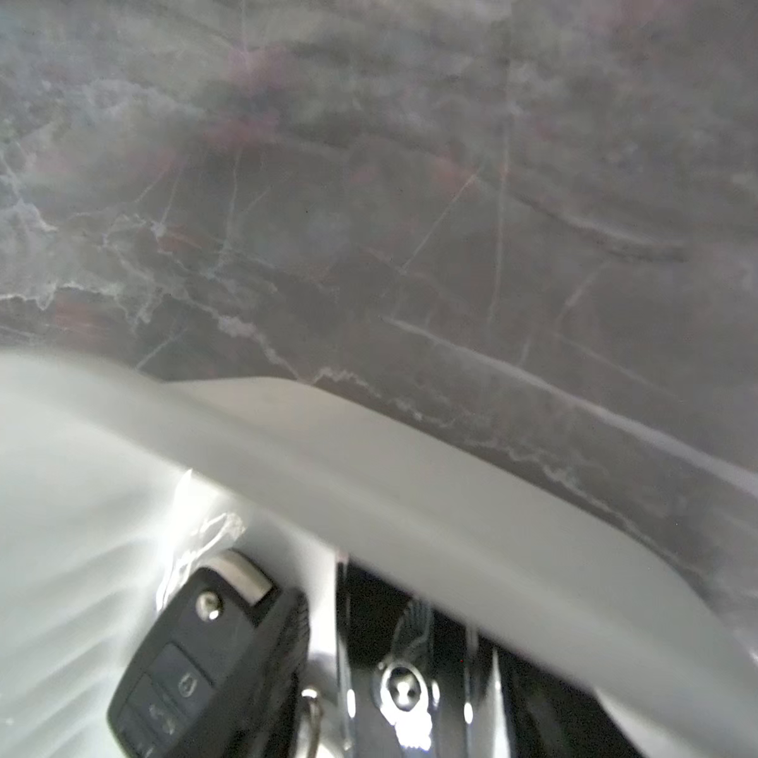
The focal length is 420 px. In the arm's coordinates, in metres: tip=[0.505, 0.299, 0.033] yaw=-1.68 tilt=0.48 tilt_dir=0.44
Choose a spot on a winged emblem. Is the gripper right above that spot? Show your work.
Winged emblem: at (409, 676)
Spot straight below the gripper: (387, 612)
Offset right in the picture: about 0.007 m
Offset up in the picture: about -0.007 m
Picture right, in the arm's axes = (cos(yaw), sin(yaw)) = (cos(-1.68), sin(-1.68)) = (-0.109, -0.994)
Picture up, in the arm's axes = (-sin(yaw), cos(yaw)) = (0.994, -0.109)
Move = offset right * picture right + offset up * picture up = 0.007 * (-0.109, -0.994) + (-0.007) * (0.994, -0.109) = (-0.008, -0.006) m
Target = tip + move = (0.505, 0.299) + (-0.008, -0.006) = (0.497, 0.293) m
Length of the move = sqrt((-0.008)^2 + (-0.006)^2) = 0.010 m
Lined up (within 0.02 m)? 0.010 < 0.02, so yes
